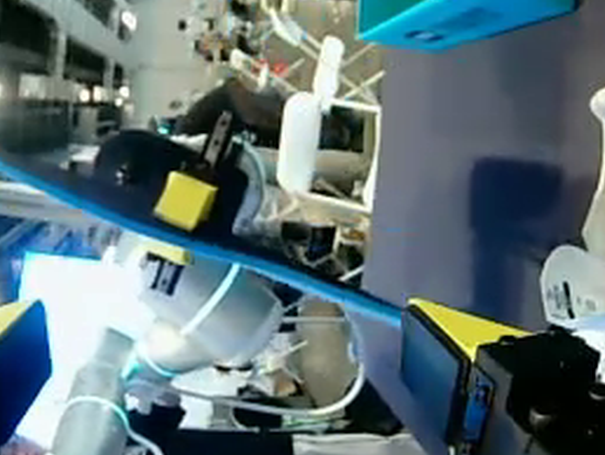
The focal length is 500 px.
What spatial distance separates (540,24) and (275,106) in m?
3.027

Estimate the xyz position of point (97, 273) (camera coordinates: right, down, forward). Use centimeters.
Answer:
(-84.0, 21.4, 193.2)

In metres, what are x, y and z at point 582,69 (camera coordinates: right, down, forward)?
(0.311, -0.152, 0.456)

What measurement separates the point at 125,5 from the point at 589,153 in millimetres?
8012

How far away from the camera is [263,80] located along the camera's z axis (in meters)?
5.079

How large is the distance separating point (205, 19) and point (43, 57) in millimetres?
2758

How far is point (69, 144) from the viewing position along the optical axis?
23.539ft

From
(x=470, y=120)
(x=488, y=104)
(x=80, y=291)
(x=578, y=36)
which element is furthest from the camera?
(x=80, y=291)

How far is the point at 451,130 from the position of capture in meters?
0.747

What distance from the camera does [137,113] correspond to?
7.299 m

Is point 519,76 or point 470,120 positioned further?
point 470,120

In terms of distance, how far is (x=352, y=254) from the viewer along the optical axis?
3.375 metres

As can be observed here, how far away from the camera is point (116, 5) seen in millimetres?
6895

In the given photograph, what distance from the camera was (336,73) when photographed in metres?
2.572

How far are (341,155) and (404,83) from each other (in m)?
1.879

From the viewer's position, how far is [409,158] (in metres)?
0.901

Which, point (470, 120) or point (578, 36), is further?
point (470, 120)
